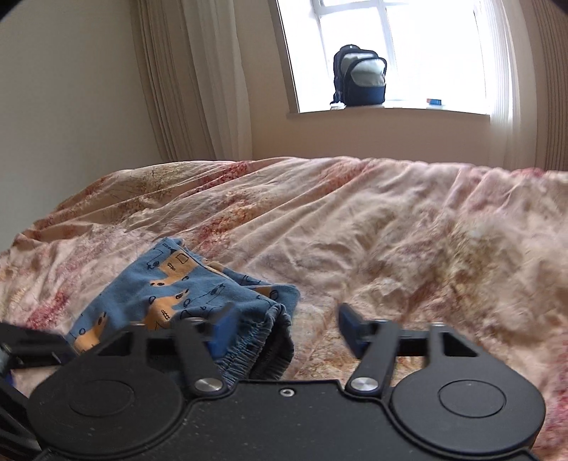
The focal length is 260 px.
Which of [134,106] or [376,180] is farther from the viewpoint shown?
[134,106]

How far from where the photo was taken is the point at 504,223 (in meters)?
0.240

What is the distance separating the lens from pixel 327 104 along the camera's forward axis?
1704 mm

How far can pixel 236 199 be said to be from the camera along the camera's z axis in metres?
0.446

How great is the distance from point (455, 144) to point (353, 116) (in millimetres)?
633

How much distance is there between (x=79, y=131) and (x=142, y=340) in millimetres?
2302

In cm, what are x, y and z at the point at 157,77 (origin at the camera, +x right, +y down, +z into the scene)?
(-110.7, -140.7, 173.4)

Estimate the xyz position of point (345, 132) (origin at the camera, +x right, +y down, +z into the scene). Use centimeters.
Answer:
(35.9, -68.3, 151.7)

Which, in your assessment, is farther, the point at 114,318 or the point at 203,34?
the point at 203,34

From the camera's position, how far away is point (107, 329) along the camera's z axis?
18.9 cm

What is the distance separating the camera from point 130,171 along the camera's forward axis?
0.659m

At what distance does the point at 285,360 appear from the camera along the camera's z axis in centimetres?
18.1

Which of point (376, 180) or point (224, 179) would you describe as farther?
point (224, 179)

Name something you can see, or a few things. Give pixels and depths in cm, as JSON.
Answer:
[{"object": "dark backpack", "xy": [360, 78], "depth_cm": 136.9}, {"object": "wrinkled pink floral bedspread", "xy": [390, 231], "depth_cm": 30.2}]

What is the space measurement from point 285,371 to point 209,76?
2010 mm

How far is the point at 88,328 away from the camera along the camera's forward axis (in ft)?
0.655

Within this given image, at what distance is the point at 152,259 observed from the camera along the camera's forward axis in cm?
28.1

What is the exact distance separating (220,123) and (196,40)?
73.5cm
